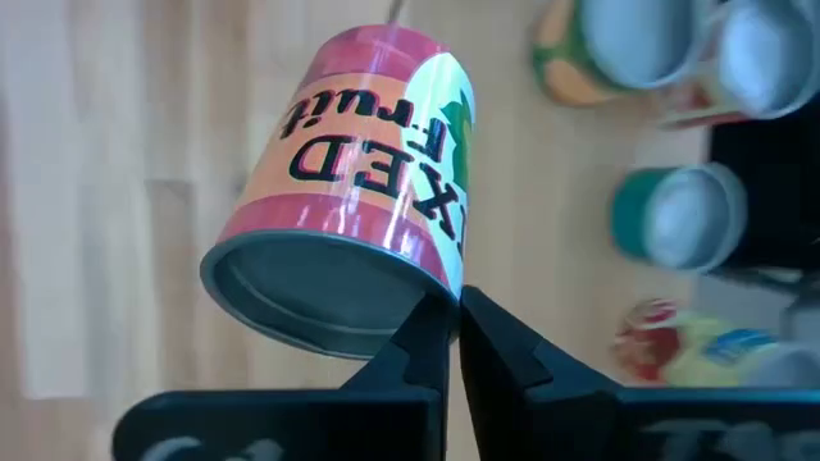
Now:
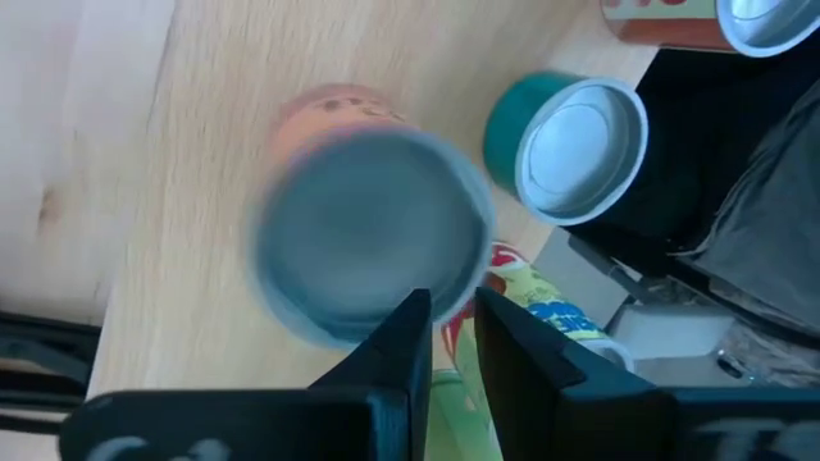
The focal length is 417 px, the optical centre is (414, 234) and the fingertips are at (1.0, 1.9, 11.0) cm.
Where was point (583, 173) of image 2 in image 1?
[698, 229]
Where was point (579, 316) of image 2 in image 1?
[755, 336]
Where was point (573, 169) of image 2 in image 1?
[689, 231]
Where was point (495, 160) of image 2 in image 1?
[627, 244]
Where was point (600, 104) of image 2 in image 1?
[690, 180]
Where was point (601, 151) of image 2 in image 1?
[705, 209]
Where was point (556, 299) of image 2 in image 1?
[728, 328]
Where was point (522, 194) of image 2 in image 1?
[658, 261]
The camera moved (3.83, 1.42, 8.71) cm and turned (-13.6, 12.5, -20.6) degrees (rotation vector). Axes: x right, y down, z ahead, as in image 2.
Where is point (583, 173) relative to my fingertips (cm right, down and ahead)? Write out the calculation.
Same point in image 1: (698, 229)
Lens distortion: small
Corrected for the turn = (698, 229) rotated by (13.6, -12.5, 20.6) degrees = (585, 212)
Parallax in y = 212 - 173 = 39 px
Pixels from centre = 212 - 234 = -22 px
Depth = (focal length * move down - pixels from centre * move ahead) / parallax = (417 * 1.42 - (-22) * 8.71) / 39 = (592.14 - (-191.62)) / 39 = 783.76 / 39 = 20.1 cm
Right of the camera = (x - centre x) * depth / focal length = (583 - 414) * 20.1 / 417 = 8.1 cm
Down from the camera = (y - centre y) * depth / focal length = (173 - 234) * 20.1 / 417 = -2.9 cm
Offset = (right, down, depth) - fingertips = (8.1, -2.9, 20.1) - (1.0, 1.9, 11.0) = (7.1, -4.8, 9.1) cm
Is that point where the fingertips would close? no
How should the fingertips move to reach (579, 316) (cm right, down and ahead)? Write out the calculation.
Same point in image 1: (755, 336)
Lens distortion: small
Corrected for the turn = (755, 336) rotated by (13.6, -12.5, 20.6) degrees = (583, 310)
Parallax in y = 310 - 316 = -6 px, too small to triangulate
Depth ~ 17.4 cm
Right of the camera = (x - centre x) * depth / focal length = (579 - 414) * 17.4 / 417 = 6.9 cm
Down from the camera = (y - centre y) * depth / focal length = (316 - 234) * 17.4 / 417 = 3.4 cm
Offset = (right, down, depth) - fingertips = (6.9, 3.4, 17.4) - (1.0, 1.9, 11.0) = (5.9, 1.5, 6.4) cm
Is that point where the fingertips would close? no
